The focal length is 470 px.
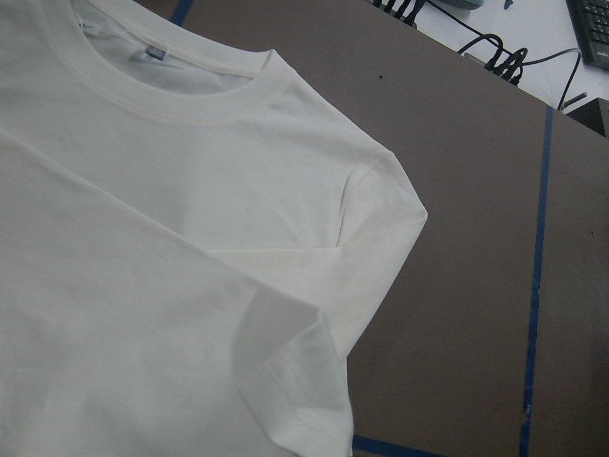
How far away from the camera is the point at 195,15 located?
1.259 ft

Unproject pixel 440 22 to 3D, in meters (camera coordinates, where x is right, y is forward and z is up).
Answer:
(0.191, 0.655, 0.289)

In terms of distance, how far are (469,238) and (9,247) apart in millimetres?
369

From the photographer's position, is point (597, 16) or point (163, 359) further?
point (597, 16)

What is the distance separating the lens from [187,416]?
11.10 inches

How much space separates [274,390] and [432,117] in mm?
326

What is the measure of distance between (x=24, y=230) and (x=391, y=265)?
0.255 m

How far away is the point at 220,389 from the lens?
0.293m

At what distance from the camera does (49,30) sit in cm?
33.3

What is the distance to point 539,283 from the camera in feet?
1.500

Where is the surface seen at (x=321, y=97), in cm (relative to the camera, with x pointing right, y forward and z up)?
(1.5, 41.2, 11.6)

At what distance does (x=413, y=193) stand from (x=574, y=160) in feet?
0.816

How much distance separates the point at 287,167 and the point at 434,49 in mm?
228

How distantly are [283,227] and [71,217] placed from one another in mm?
149

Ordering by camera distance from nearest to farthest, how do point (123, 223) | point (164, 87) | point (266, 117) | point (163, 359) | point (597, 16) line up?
point (163, 359) → point (123, 223) → point (164, 87) → point (266, 117) → point (597, 16)

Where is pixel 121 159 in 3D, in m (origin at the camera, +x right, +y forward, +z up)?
(-0.129, 0.329, 0.048)

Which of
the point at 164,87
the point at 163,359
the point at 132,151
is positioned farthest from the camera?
the point at 164,87

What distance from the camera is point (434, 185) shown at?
438 mm

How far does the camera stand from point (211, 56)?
38.0cm

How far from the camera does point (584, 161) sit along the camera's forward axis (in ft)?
1.758

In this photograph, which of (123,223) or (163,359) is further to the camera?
(123,223)

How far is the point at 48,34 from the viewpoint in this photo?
0.332 m

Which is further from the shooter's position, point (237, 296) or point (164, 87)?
point (164, 87)
